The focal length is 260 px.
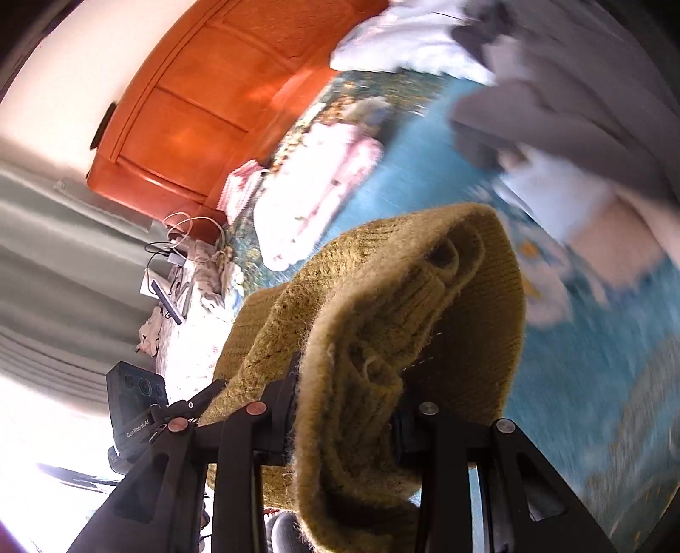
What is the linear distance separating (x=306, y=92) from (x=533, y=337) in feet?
3.030

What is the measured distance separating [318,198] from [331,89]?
535mm

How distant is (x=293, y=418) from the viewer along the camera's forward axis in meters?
0.072

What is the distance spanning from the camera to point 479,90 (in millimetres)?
202

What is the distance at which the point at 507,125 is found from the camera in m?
0.170

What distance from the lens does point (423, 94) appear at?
0.383 meters

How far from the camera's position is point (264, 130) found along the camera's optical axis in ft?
2.392

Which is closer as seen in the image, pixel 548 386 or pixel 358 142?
pixel 548 386

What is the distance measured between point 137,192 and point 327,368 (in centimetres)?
96.6

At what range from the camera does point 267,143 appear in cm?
76.5

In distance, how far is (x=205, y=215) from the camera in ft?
2.681

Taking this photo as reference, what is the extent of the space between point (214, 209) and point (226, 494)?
0.950 meters

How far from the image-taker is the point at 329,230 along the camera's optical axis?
0.452 meters

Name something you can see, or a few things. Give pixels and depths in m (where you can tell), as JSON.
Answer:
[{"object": "headboard", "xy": [204, 98], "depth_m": 0.559}, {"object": "bedspread", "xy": [425, 169], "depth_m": 0.344}, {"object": "pink blanket", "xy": [319, 191], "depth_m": 0.421}, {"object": "mustard sweater", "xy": [382, 306]}]

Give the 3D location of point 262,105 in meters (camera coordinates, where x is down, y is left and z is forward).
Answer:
(-0.608, 0.251, 0.663)

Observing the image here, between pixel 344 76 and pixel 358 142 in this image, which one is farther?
pixel 344 76

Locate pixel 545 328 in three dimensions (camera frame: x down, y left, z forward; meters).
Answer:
(0.035, -0.198, 0.190)
